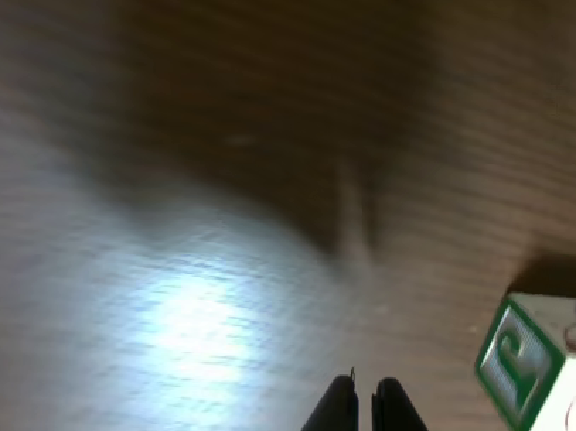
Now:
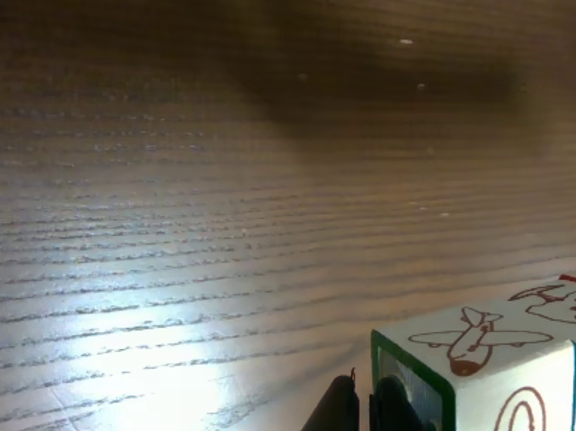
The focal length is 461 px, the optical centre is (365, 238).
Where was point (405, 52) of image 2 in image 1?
out of view
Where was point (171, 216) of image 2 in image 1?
[411, 295]
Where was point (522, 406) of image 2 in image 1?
moved
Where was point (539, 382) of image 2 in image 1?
moved
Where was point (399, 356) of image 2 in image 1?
on the gripper
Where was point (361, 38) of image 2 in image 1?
out of view
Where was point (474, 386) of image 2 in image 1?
moved
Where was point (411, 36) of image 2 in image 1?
out of view
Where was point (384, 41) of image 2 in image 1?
out of view
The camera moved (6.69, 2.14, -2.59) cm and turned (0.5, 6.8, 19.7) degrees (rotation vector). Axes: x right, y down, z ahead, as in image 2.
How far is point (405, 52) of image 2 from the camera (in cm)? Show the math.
In image 1: out of view, so can't triangulate
Depth by eye ~ 17.6 cm
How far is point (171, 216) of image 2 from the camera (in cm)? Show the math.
In image 1: (411, 295)
Lens distortion: small
With the camera's turn undone = (411, 295) rotated by (-0.5, -6.8, -19.7) degrees = (374, 289)
Disparity in x = 374 - 171 = 203 px
Pixels from centre = 374 - 365 = 9 px
Depth = (focal length * move right - pixels from centre * move ahead) / disparity = (461 * 6.69 - 9 * (-2.59)) / 203 = (3084.09 - (-23.31)) / 203 = 3107.4 / 203 = 15.3 cm
